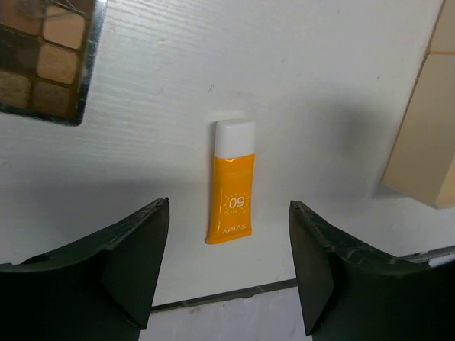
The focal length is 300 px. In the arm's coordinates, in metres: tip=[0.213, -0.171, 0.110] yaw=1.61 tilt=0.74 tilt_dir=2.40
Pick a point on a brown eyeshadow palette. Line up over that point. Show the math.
Brown eyeshadow palette: at (50, 24)
Where the gripper would land: (162, 152)
Gap right in the picture ~ -0.058 m
Gap up in the picture ~ 0.086 m
Picture right, in the arm's axes = (cos(yaw), sin(yaw)) = (cos(1.61), sin(1.61)) = (-0.039, 0.999)
Picture up, in the arm's axes = (-sin(yaw), cos(yaw)) = (-0.999, -0.039)
Move = gap right * picture right + gap up * picture up = -0.058 * (-0.039, 0.999) + 0.086 * (-0.999, -0.039) = (-0.084, -0.061) m
Target = tip + move = (0.213, -0.171) + (-0.084, -0.061) = (0.129, -0.232) m
Length of the move = sqrt((-0.084)**2 + (-0.061)**2) = 0.104 m
Lined up to begin with (within 0.02 m)? 0.104 >= 0.02, so no
